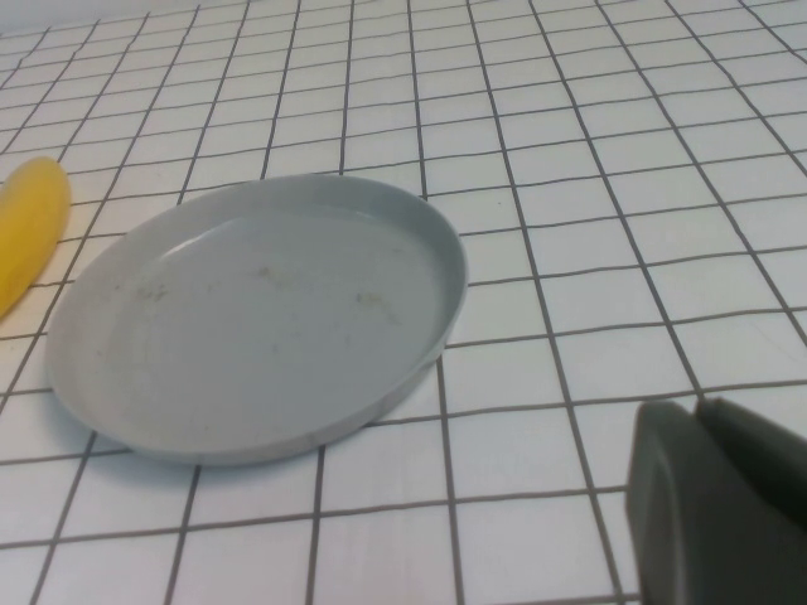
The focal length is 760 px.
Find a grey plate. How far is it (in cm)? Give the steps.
Pixel: (252, 315)
Opposite edges: (45, 369), (466, 275)
Apparent size = √((466 - 45)² + (369 - 275)²) = 431 px
Real size ≈ 18.8 cm
Distance from the camera = focal length · real size / apparent size = 760 · 18.8 / 431 = 33.2 cm
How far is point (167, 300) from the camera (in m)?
0.38
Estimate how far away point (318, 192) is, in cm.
41.7
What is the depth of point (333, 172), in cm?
45.2
